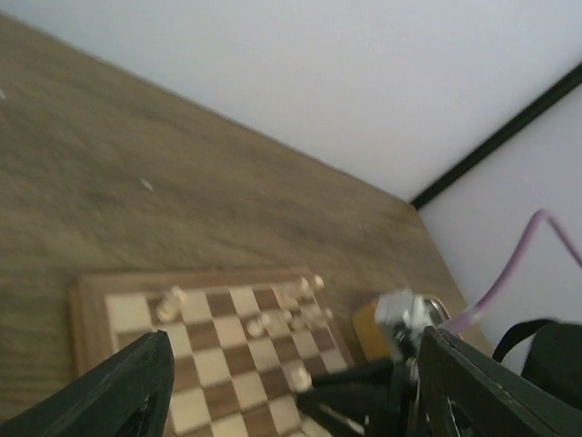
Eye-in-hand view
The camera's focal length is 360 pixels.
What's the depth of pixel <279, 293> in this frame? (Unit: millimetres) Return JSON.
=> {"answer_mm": 433}
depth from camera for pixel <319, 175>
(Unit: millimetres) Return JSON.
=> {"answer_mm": 759}
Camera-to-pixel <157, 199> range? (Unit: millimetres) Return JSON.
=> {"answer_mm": 440}
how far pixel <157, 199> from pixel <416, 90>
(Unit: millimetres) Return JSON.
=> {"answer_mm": 593}
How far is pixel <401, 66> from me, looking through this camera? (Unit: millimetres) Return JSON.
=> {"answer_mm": 704}
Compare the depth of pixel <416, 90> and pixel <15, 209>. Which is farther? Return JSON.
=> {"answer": "pixel <416, 90>"}
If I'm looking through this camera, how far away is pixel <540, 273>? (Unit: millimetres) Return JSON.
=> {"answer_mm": 763}
